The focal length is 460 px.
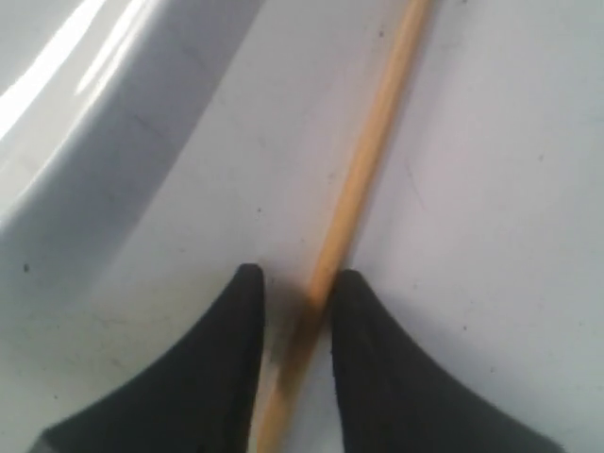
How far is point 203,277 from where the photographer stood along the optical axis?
0.389ft

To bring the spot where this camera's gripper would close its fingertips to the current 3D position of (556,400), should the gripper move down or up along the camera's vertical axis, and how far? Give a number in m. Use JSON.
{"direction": "down", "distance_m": 0.020}

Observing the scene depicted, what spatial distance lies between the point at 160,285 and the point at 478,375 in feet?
0.283

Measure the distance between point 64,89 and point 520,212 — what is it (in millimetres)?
118

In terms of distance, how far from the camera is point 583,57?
12.0 centimetres

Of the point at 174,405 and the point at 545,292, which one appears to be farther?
the point at 545,292

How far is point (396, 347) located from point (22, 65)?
0.351 feet

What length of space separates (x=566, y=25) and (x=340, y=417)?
116mm

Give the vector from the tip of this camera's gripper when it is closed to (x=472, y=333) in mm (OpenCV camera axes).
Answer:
(46, 1, 4)

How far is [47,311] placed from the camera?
0.386ft

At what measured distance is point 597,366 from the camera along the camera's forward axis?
127mm

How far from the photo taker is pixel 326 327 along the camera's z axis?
120mm

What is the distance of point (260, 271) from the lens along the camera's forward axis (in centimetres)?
11.7

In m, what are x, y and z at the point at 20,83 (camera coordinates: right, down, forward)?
(-0.067, -0.030, 0.112)

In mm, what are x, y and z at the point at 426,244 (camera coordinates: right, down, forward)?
(33, 10, 122)

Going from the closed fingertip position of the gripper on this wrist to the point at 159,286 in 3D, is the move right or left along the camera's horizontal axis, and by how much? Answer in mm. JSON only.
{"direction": "left", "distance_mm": 35}

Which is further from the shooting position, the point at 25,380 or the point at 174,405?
the point at 25,380

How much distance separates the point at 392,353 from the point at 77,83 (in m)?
0.094

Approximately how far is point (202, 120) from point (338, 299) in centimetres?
5.5

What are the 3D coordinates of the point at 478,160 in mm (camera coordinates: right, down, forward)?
(46, -12, 121)

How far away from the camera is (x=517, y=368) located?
12.5 cm

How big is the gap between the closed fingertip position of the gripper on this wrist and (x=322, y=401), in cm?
2.0

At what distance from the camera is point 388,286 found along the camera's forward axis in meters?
0.122

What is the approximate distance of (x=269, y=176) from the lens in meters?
0.117
